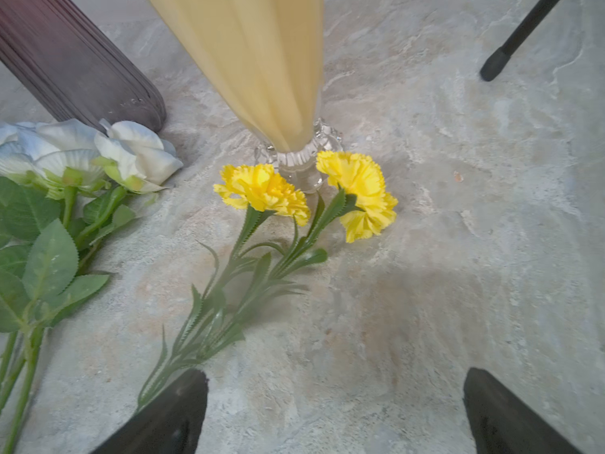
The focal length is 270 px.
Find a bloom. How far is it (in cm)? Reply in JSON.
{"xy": [260, 186], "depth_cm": 20.2}
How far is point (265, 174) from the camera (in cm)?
20.1
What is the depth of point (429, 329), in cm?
19.5
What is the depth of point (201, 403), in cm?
9.1
